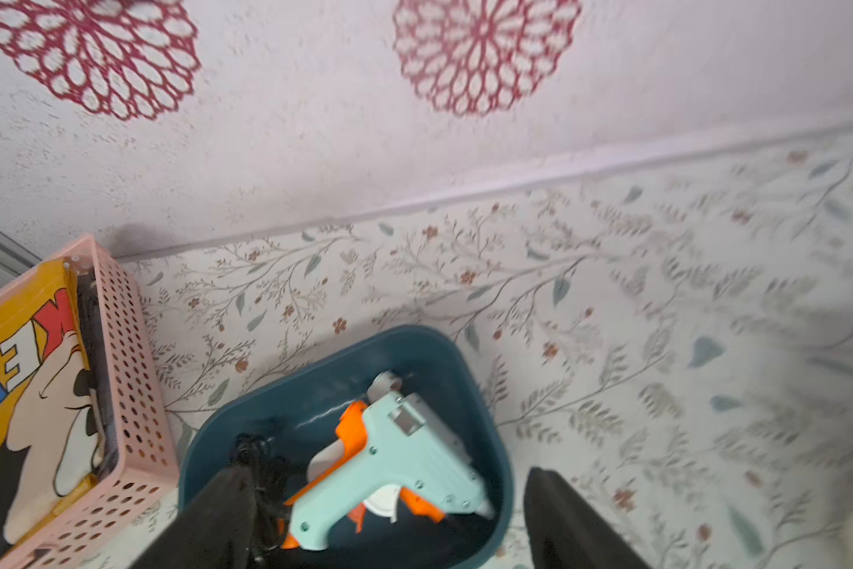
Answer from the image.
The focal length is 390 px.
jaw tips to the mint glue gun forward along the tool axis: 141 millimeters
the mint glue gun lateral position vs fingertips: Right 9 millimeters
